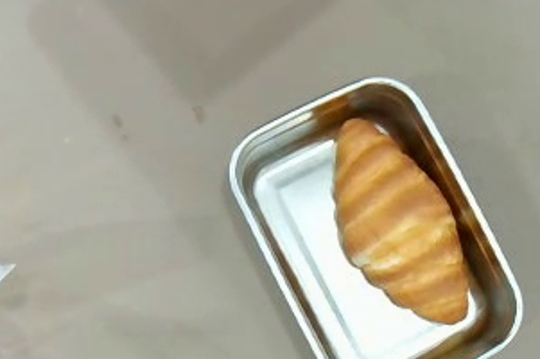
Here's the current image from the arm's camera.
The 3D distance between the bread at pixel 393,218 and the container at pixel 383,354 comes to 95 mm.
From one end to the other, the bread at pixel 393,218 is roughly 121 mm.
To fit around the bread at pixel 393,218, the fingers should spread 68 mm.
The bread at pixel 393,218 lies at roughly 389 mm from the camera.
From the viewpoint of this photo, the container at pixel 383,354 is 427 mm away.
